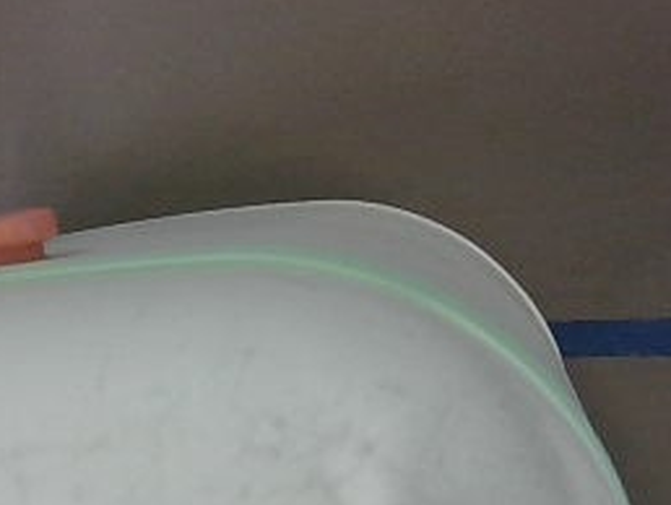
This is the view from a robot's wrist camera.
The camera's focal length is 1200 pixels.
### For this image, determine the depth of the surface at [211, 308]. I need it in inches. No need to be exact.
6 inches

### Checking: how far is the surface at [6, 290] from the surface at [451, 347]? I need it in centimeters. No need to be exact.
6 centimeters

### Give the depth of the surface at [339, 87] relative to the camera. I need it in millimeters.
320 millimeters

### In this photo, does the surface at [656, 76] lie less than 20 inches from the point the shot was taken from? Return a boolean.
True

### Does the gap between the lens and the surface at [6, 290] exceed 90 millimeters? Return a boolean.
True

